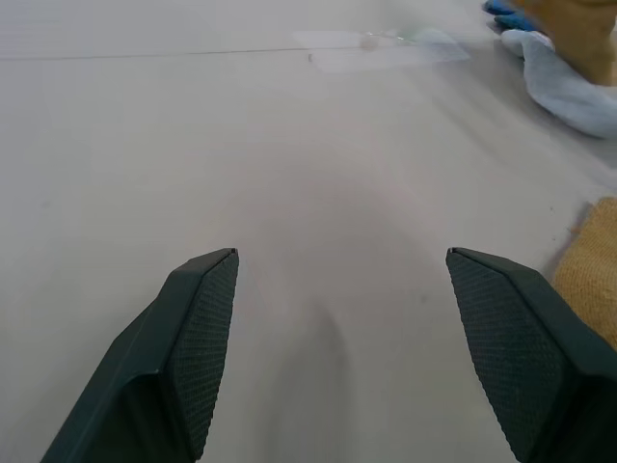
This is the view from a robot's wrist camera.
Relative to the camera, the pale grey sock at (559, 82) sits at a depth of 29.7 cm.
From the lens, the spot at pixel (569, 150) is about 26.4 cm away.
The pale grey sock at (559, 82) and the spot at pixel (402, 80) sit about 13.2 cm from each other.
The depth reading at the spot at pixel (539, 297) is 6.8 cm.
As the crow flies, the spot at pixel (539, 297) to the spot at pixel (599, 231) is 16.4 cm.
